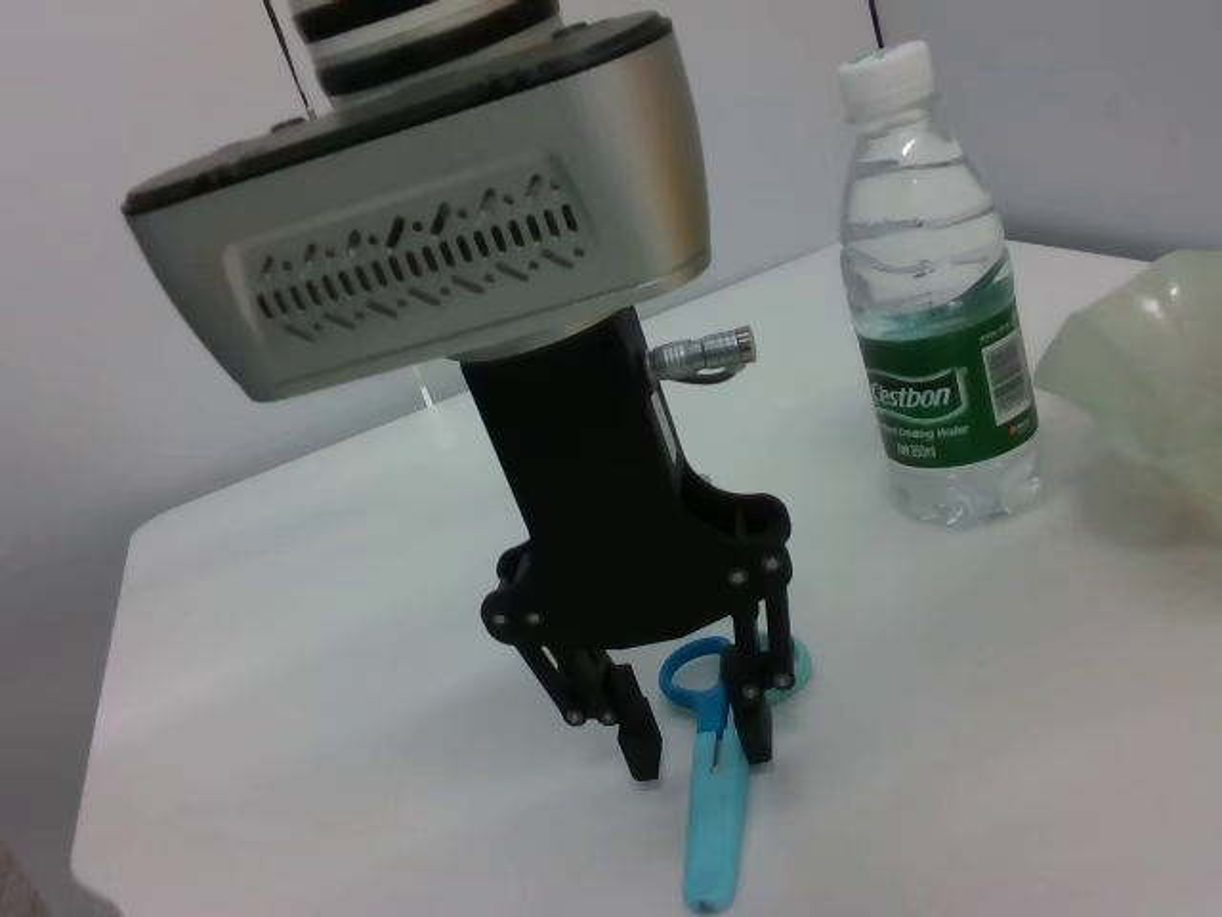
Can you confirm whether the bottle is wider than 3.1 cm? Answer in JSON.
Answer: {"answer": true}
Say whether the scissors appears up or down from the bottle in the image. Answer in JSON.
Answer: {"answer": "down"}
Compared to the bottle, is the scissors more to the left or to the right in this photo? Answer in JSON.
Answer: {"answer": "left"}
